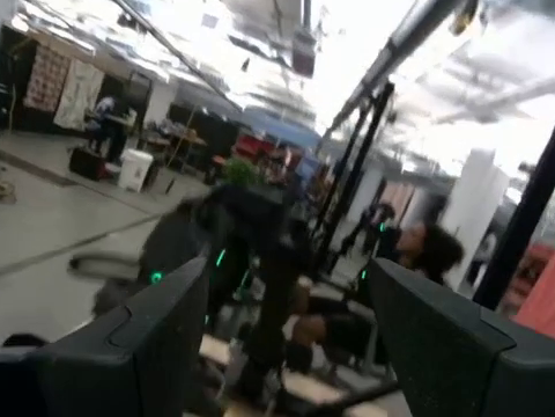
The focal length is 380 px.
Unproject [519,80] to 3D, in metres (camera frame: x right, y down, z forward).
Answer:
(2.555, -1.350, 4.045)

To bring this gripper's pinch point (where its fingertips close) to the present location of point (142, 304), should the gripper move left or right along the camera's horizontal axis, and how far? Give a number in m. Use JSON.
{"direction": "left", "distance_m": 0.032}

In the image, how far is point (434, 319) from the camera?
2.95 inches

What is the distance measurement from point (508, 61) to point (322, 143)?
239.9 cm

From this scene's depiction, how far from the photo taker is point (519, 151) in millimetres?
4697

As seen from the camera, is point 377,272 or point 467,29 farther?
point 467,29

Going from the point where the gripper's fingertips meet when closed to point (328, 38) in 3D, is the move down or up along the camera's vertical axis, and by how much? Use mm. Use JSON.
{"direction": "up", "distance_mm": 2122}

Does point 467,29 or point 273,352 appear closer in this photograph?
point 273,352

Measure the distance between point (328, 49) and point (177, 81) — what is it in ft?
7.485

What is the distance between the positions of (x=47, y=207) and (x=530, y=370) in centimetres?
444.2

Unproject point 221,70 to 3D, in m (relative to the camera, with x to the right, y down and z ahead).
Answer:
(-0.826, -2.024, 5.453)

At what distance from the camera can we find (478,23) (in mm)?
3318

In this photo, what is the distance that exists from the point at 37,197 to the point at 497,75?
5195 mm

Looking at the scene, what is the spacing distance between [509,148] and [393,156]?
4.509 feet

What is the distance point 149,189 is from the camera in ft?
19.014

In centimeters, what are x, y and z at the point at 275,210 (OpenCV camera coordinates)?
(-0.2, 0.2, 38.8)

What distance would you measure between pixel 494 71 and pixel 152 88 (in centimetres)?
448.5

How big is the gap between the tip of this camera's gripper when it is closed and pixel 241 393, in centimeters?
79.3

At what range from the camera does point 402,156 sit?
5272 mm

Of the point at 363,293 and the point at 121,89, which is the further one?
the point at 121,89

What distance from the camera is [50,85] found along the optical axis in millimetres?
4841

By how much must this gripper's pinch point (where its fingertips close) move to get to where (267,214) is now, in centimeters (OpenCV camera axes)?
(-1.5, -1.3, 27.2)

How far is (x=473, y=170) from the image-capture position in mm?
4903

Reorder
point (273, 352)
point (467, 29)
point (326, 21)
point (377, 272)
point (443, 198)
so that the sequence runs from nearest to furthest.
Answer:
point (377, 272) < point (273, 352) < point (467, 29) < point (326, 21) < point (443, 198)

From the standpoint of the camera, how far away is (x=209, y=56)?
17.795 ft

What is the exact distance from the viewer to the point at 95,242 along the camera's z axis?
343.0 centimetres

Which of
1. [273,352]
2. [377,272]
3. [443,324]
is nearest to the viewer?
[443,324]
